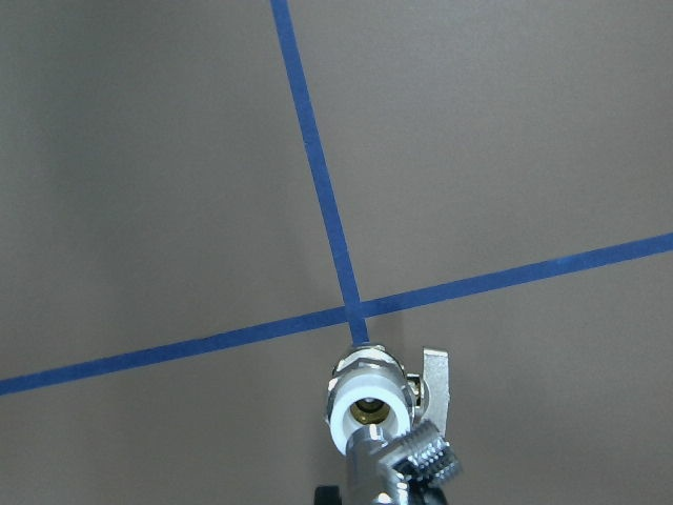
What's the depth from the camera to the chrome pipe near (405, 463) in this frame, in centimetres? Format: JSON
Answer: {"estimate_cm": 15.6}
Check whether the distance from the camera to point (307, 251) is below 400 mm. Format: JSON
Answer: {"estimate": true}
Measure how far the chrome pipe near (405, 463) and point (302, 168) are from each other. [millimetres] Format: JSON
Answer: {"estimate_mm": 190}
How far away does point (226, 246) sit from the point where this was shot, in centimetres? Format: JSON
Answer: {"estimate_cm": 30.3}
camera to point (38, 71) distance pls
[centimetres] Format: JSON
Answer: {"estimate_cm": 31.3}
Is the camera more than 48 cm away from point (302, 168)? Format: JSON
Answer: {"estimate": false}
